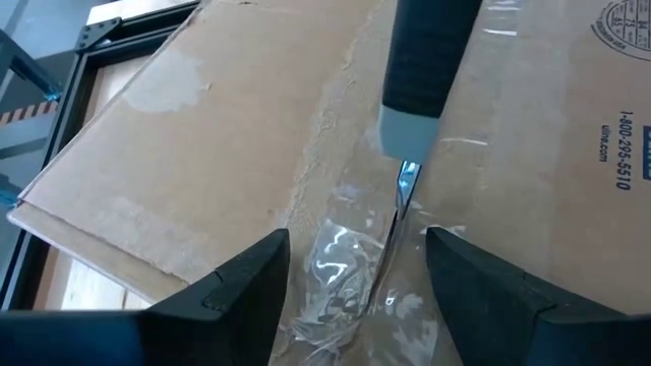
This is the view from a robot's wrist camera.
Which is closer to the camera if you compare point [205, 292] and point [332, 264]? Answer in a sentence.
Point [205, 292] is nearer.

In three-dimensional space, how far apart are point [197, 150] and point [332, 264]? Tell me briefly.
About 8.3 centimeters.

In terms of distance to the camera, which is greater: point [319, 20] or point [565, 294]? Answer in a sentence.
Point [319, 20] sits farther back.

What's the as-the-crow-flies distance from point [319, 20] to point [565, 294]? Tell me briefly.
About 17.2 centimeters, straight-line.

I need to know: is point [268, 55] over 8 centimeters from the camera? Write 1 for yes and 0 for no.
1

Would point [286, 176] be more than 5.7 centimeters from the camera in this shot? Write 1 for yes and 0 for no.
1

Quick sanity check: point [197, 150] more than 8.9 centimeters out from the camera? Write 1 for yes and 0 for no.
1

